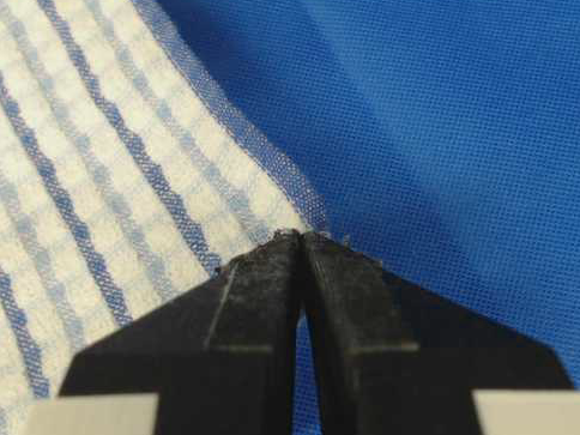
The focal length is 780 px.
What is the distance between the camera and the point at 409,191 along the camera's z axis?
0.701 ft

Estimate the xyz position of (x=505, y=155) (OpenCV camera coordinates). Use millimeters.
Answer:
(60, -17, 216)

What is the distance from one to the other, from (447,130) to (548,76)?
0.034m

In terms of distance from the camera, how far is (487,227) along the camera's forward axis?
0.690 feet

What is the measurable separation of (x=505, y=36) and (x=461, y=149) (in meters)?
0.038

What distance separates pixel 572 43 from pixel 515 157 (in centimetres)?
4.0

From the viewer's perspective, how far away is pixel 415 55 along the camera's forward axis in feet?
0.742

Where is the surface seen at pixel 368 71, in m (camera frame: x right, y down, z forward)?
(0.023, -0.042, 0.225)

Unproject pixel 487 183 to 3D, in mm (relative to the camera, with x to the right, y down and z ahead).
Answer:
(54, -9, 214)

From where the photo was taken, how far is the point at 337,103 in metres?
0.222

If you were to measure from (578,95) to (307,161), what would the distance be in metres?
0.079

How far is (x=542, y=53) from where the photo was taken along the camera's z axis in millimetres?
226

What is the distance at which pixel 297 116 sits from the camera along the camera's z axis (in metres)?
0.221

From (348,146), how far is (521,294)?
2.41 inches

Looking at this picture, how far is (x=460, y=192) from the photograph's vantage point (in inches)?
8.40

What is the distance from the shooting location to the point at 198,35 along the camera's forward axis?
22.9 cm

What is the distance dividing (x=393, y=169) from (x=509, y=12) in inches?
2.40

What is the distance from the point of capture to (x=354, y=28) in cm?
22.9
